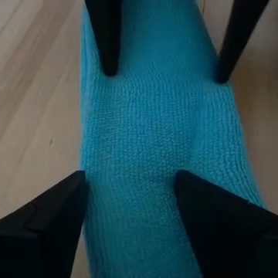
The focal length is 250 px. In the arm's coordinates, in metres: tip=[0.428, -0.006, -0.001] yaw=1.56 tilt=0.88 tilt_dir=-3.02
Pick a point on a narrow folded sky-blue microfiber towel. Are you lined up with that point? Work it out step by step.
Narrow folded sky-blue microfiber towel: pixel (161, 147)
Going straight down, the gripper lands at: (136, 185)
Gap right in the image ~ 0.012 m
Gap up in the image ~ 0.016 m
Image right, in the arm's axes = (cos(yaw), sin(yaw)) = (cos(1.56), sin(1.56)) = (0.011, 1.000)
Image up, in the arm's axes = (-sin(yaw), cos(yaw)) = (-1.000, 0.011)
Move = gap right * image right + gap up * image up = 0.012 * (0.011, 1.000) + 0.016 * (-1.000, 0.011) = (-0.016, 0.012) m
Target = tip + move = (0.428, -0.006) + (-0.016, 0.012) = (0.412, 0.006) m
Length of the move = sqrt((-0.016)**2 + 0.012**2) = 0.02000 m
Lined up (within 0.02 m)? 0.02000 >= 0.02, so no
